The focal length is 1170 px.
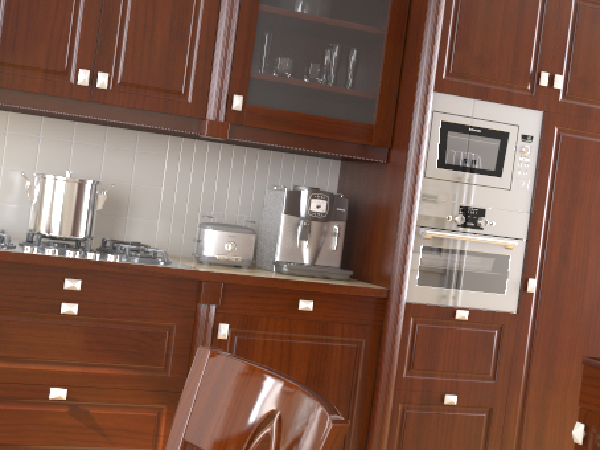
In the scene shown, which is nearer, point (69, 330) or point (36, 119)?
point (69, 330)

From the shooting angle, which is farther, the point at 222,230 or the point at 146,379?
the point at 222,230

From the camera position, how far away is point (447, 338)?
424cm

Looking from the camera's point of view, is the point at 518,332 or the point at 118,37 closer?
the point at 118,37

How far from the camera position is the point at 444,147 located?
4192 millimetres

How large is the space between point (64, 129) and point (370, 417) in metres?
1.51

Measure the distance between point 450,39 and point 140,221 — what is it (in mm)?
1325

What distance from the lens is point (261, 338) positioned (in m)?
3.98

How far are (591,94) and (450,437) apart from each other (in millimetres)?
1399

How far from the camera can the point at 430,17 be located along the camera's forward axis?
13.3 feet

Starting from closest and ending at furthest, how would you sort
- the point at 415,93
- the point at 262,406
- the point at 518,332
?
the point at 262,406 < the point at 415,93 < the point at 518,332

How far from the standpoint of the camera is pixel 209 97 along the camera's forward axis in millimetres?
3973

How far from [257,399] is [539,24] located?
3.50 metres

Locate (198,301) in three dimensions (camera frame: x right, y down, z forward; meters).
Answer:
(-0.33, 0.25, 3.87)

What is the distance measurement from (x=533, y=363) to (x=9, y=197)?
2014 millimetres

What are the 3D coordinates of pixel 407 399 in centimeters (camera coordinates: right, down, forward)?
(39, 63, 420)

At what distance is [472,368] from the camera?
169 inches

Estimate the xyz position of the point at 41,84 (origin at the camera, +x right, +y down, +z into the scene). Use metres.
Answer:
(-0.82, -0.45, 3.78)

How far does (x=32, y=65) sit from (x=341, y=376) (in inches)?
58.0

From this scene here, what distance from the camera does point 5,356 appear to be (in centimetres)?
368

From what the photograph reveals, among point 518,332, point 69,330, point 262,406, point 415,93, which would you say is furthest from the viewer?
point 518,332

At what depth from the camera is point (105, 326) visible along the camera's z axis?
3.79 m

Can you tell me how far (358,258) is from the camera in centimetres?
440
